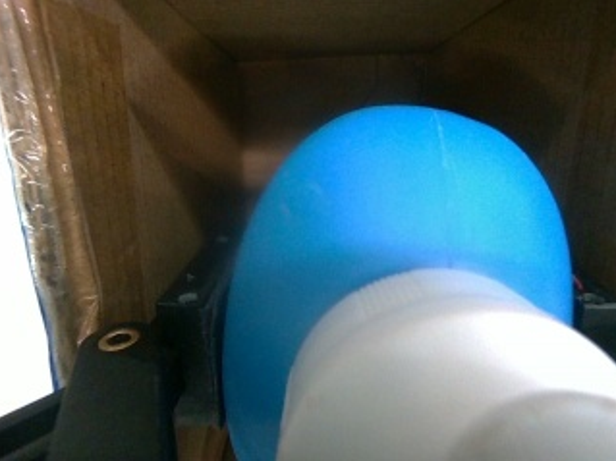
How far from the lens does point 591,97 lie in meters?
0.075

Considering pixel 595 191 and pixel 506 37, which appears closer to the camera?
pixel 595 191

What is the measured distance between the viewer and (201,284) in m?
0.082

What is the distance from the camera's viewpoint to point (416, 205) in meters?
0.068

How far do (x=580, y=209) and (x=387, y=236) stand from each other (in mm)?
42

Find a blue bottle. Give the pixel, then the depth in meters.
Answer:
(402,238), 0.068 meters

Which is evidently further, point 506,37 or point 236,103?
point 236,103

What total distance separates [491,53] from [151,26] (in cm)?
9.5

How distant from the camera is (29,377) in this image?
268mm

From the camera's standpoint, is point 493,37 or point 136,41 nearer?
point 136,41

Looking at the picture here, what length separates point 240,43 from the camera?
0.510 feet

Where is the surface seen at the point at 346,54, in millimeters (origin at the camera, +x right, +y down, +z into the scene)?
(18, -82, 194)

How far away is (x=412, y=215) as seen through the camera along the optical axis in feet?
0.222

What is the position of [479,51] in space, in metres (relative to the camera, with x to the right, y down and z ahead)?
(0.056, -0.059, 0.134)

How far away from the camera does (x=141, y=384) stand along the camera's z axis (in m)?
0.062

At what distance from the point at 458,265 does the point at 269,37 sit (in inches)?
4.55

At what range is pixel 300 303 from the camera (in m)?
0.072

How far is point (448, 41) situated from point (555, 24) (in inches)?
3.46
